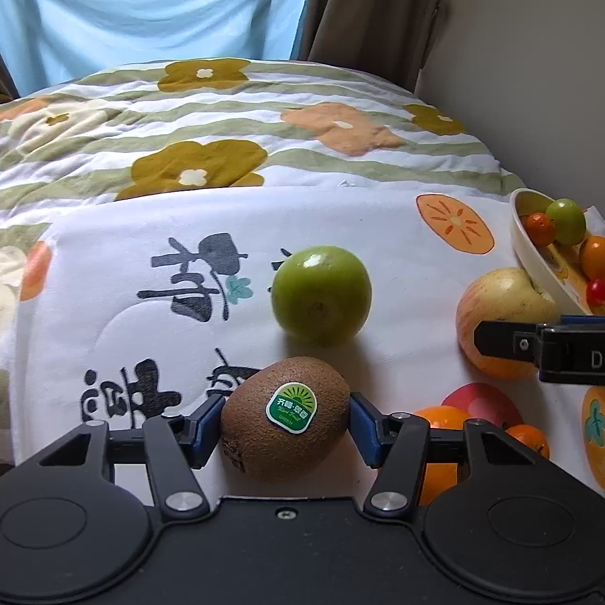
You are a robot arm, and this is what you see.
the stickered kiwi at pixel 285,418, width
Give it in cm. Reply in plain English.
The real-world width of the stickered kiwi at pixel 285,418 is close to 5.5 centimetres.

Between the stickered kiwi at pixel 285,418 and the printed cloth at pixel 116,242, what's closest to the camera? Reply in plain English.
Of the stickered kiwi at pixel 285,418 and the printed cloth at pixel 116,242, the shallower in depth is the stickered kiwi.

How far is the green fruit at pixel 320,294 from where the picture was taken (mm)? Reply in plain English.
The green fruit at pixel 320,294 appears at a camera distance of 161 millimetres.

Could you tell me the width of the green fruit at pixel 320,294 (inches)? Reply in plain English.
To grasp the green fruit at pixel 320,294, the gripper must open about 2.0 inches.

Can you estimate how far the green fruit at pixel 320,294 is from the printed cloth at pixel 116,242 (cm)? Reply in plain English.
The distance of the printed cloth at pixel 116,242 from the green fruit at pixel 320,294 is about 14.4 centimetres.

